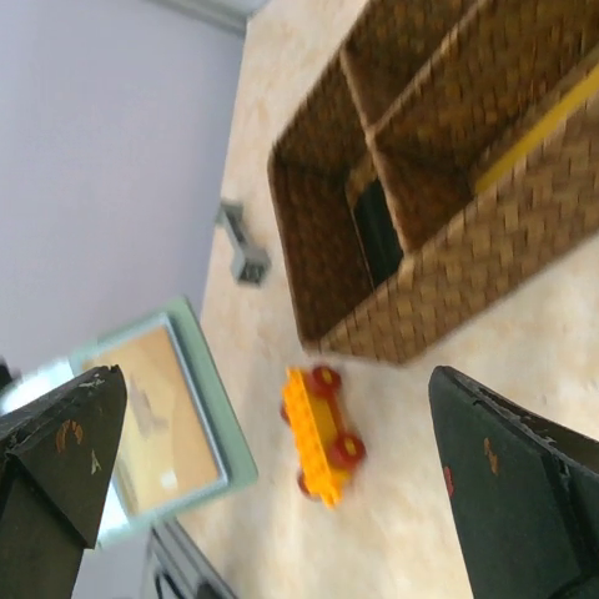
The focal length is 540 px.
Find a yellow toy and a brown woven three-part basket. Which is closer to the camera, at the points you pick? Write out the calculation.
Yellow toy: at (328, 446), depth ≈ 40.8 cm
Brown woven three-part basket: at (451, 71), depth ≈ 28.8 cm
Depths: 28.8 < 40.8
Answer: brown woven three-part basket
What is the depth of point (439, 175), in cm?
34.1
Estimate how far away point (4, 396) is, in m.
0.332
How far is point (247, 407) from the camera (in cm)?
58.5
